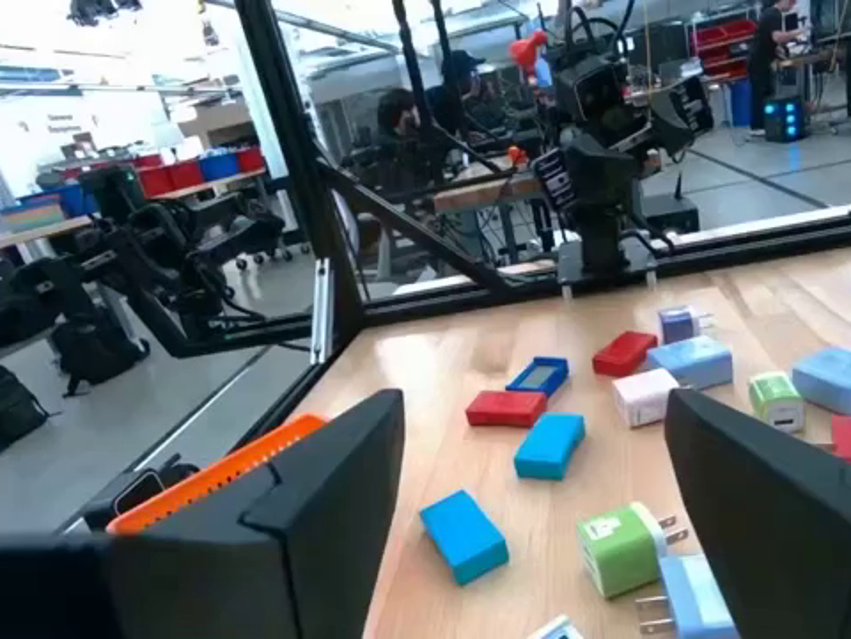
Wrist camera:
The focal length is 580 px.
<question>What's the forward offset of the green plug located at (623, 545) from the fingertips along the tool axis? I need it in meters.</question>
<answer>Approximately 0.136m.</answer>
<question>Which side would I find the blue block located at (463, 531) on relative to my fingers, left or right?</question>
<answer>Left.</answer>
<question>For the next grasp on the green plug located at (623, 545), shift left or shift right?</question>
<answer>I'm going with right.</answer>
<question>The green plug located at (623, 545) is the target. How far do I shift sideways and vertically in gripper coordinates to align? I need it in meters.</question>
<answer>Move 0.058m right and 0.156m down.</answer>
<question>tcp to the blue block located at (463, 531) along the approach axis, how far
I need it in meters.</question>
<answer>The blue block located at (463, 531): 0.186m.</answer>
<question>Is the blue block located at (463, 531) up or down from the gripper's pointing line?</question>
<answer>The gripper should go down.</answer>
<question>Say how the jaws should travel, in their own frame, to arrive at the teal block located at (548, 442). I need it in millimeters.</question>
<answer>You'd move 33mm right, 178mm down and 265mm forward.</answer>
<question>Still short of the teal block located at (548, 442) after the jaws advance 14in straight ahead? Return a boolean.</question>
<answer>false</answer>
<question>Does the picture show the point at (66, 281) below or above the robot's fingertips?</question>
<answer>In the picture, the point at (66, 281) is above the robot's fingertips.</answer>
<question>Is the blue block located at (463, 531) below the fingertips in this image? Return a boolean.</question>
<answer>True.</answer>
